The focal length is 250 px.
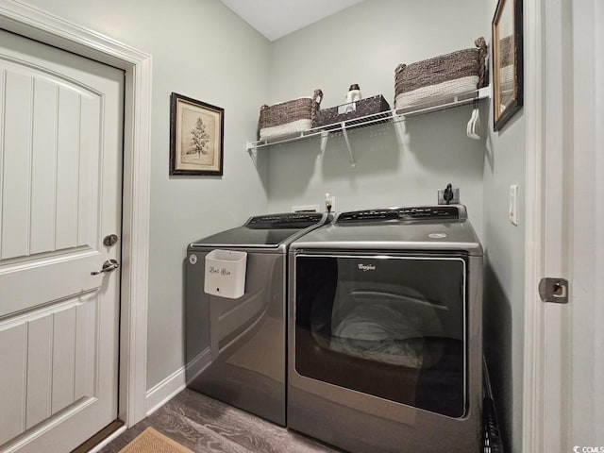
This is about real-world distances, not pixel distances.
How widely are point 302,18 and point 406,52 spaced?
3.07 feet

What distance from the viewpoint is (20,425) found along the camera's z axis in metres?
1.04

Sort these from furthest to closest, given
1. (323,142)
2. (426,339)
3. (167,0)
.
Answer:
(323,142) > (167,0) > (426,339)

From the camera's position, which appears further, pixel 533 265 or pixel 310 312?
pixel 310 312

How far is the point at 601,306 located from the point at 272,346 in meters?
1.18

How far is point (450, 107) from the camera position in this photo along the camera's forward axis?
1.58 m

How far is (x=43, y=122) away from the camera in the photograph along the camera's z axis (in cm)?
110

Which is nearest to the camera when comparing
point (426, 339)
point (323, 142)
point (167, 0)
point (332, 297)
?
point (426, 339)

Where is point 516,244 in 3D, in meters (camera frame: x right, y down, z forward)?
(0.71, 0.06, 0.83)

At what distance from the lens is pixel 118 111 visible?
1.35m

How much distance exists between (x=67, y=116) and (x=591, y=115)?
1860 millimetres

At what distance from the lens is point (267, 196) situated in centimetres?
236

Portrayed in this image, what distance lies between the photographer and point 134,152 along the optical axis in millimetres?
1336

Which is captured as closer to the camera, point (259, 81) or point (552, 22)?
point (552, 22)

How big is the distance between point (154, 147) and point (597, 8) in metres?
1.74

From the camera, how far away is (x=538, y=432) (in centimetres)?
62

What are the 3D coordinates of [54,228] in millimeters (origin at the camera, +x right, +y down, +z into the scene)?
(-1135, 11, 1146)

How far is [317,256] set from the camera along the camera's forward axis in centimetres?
119

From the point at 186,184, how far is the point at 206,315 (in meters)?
0.84

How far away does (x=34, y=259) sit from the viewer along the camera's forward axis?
43.1 inches

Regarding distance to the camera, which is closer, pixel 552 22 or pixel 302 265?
pixel 552 22

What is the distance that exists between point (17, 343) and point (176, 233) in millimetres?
791

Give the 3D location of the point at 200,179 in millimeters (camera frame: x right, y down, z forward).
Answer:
(-695, -320, 1712)
